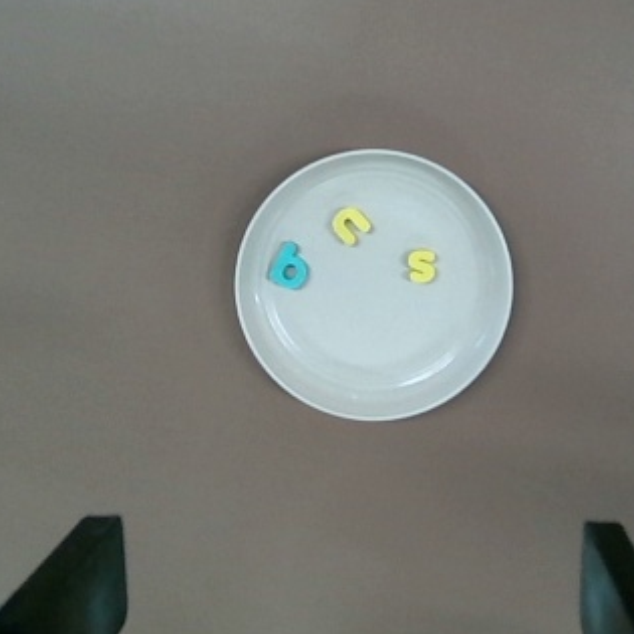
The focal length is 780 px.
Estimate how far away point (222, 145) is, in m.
0.564
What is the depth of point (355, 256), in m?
0.574
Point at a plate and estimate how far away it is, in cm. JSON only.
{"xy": [373, 262], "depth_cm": 57.6}
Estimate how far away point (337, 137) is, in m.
0.565
